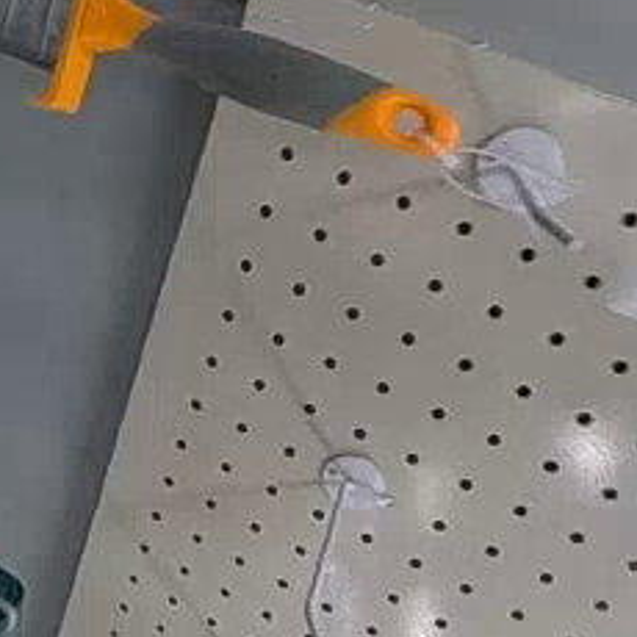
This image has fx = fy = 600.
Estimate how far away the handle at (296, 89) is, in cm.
15.2
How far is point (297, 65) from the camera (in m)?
0.158
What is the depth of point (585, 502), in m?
0.284
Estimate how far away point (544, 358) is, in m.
0.268
